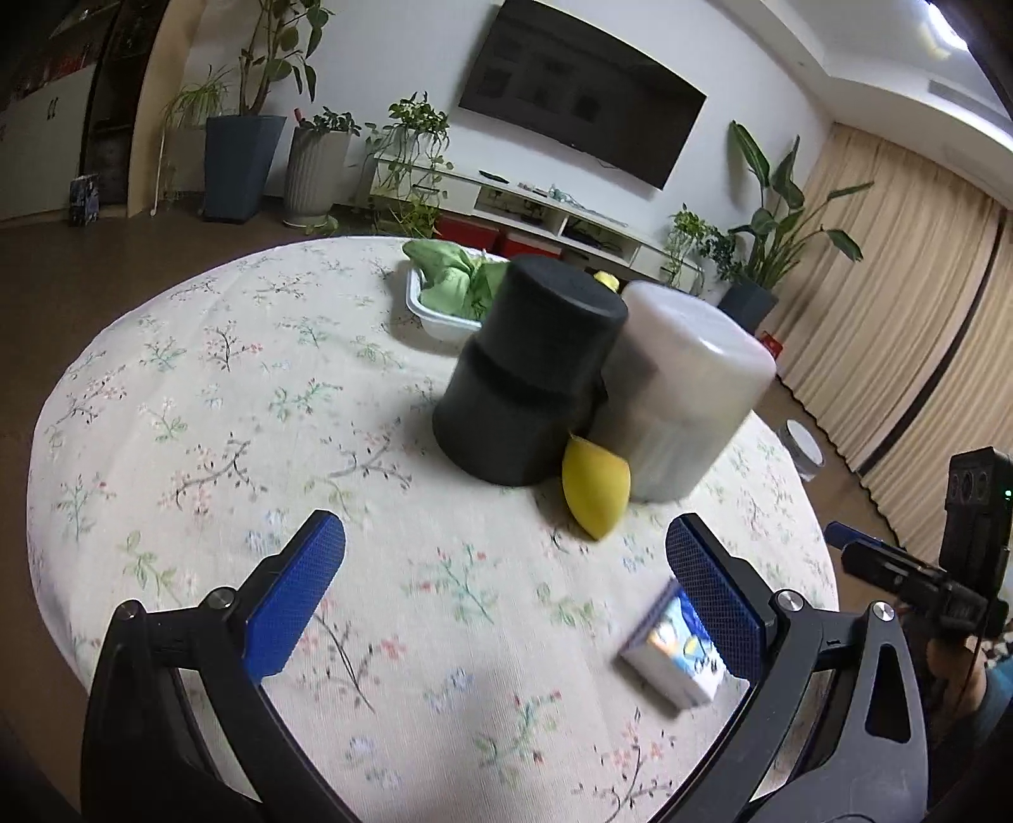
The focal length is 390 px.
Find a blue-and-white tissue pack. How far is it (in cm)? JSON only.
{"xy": [675, 653], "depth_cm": 14.0}
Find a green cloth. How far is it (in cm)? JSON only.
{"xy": [456, 276], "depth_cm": 32.1}
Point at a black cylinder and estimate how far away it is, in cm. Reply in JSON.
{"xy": [529, 371], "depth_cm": 18.9}
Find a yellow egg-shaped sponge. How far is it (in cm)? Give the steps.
Location: (596, 488)
Edge pixels: (575, 521), (609, 450)
Span in pixels = √((609 − 575)² + (521 − 450)²) = 79 px
Physical span ≈ 4.4 cm
Distance = focal length × physical span ÷ span in pixels = 390 × 4.4 ÷ 79 = 21.7 cm
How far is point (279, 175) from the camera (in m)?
1.56
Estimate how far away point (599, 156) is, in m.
1.88
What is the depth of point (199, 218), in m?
1.34
